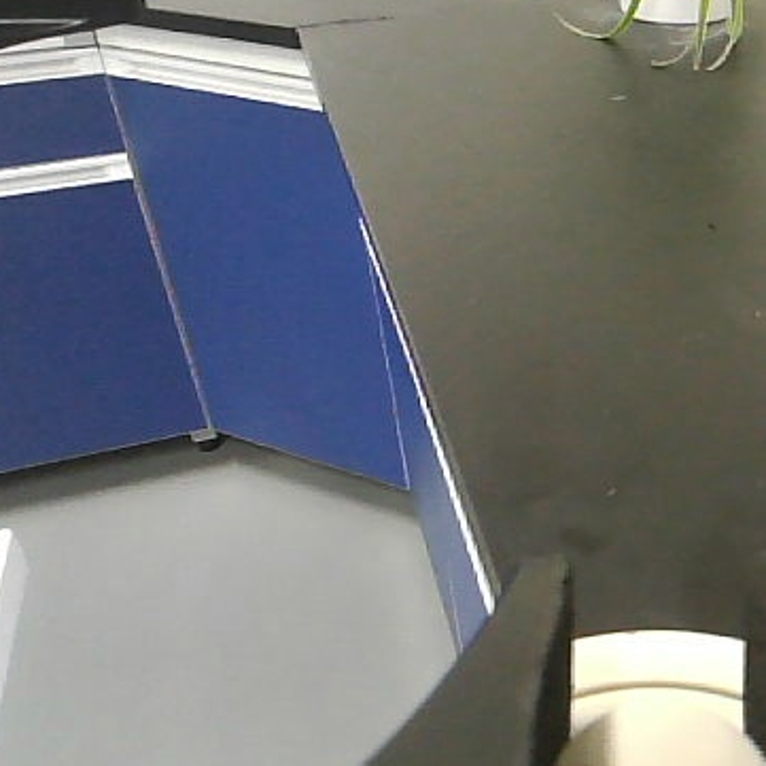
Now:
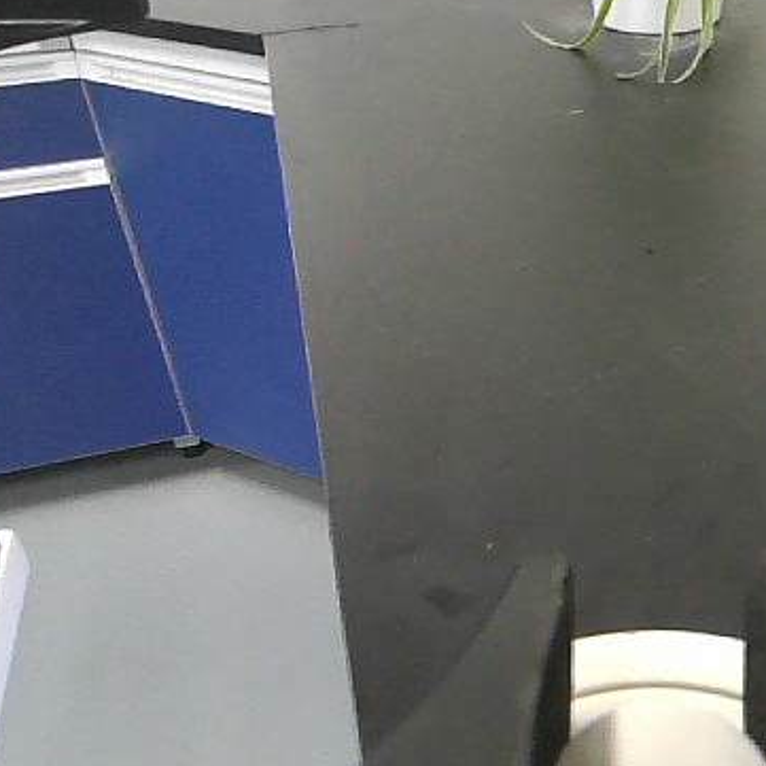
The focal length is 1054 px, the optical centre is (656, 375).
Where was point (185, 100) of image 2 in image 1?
[214, 94]
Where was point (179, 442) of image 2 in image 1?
[196, 436]
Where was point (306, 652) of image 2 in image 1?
[334, 638]
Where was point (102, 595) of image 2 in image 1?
[128, 586]
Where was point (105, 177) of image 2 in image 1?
[127, 171]
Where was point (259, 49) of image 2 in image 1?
[294, 42]
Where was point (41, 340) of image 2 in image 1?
[64, 334]
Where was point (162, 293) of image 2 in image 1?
[184, 287]
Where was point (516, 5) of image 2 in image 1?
out of view
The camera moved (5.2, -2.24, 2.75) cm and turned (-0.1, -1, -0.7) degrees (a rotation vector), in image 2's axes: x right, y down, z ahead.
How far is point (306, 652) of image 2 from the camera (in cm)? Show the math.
Match in image 1: (334, 638)
Lens distortion: small
Corrected for the turn = (334, 638) rotated by (0.1, 1, 0.7) degrees = (351, 631)
Parallax in x = 351 - 306 = 45 px
Pixels from centre = 351 - 656 = -305 px
Depth = (focal length * move right - pixels from centre * move ahead) / parallax = (1054 * 5.2 - (-305) * 2.75) / 45 = (5480.8 - (-838.75)) / 45 = 6319.55 / 45 = 140.4 cm
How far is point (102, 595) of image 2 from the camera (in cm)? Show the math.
Match in image 1: (128, 586)
Lens distortion: small
Corrected for the turn = (128, 586) rotated by (0.1, 1, 0.7) degrees = (148, 576)
Parallax in x = 148 - 102 = 46 px
Pixels from centre = 148 - 656 = -508 px
Depth = (focal length * move right - pixels from centre * move ahead) / parallax = (1054 * 5.2 - (-508) * 2.75) / 46 = (5480.8 - (-1397)) / 46 = 6877.8 / 46 = 149.5 cm
